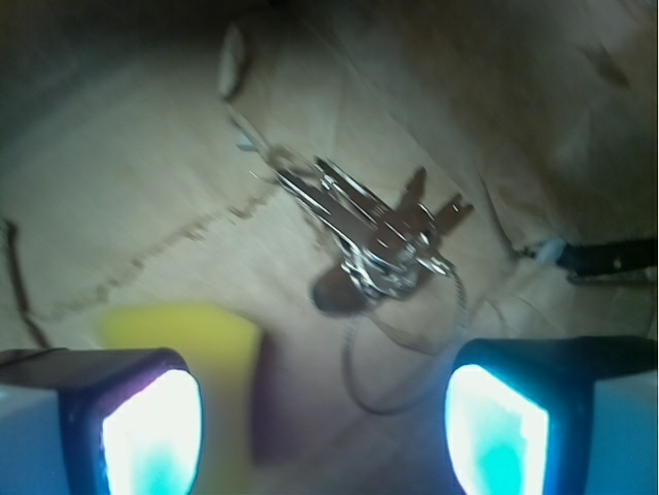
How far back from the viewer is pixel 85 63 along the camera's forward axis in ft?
0.429

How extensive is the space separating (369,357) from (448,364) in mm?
29

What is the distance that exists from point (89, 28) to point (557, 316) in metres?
0.201

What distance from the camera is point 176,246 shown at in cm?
12.6

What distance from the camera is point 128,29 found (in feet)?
0.437

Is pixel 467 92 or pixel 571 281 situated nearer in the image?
pixel 571 281

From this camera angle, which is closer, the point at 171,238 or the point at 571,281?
the point at 571,281

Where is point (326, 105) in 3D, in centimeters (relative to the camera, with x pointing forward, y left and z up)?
(14.1, -0.6, 6.1)

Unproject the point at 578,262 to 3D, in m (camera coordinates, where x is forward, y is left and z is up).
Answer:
(0.099, -0.081, -0.003)

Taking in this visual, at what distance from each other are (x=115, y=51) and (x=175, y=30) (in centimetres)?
2.7

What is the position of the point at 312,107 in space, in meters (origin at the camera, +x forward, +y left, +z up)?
(0.141, 0.001, 0.060)

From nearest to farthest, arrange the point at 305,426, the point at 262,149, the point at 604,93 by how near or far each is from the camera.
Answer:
1. the point at 604,93
2. the point at 305,426
3. the point at 262,149

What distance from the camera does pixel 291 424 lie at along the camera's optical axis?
0.371 feet

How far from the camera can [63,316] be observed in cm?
11.5

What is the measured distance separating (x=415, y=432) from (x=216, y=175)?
119mm

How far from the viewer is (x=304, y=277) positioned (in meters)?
0.126

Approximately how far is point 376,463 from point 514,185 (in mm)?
108

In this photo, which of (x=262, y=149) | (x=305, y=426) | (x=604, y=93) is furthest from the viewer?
(x=262, y=149)

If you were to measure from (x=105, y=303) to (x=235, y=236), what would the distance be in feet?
0.170

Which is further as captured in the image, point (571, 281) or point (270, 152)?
point (270, 152)

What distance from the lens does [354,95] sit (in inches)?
5.62

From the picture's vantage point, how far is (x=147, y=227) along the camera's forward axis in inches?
4.98

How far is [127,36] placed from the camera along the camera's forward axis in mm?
134
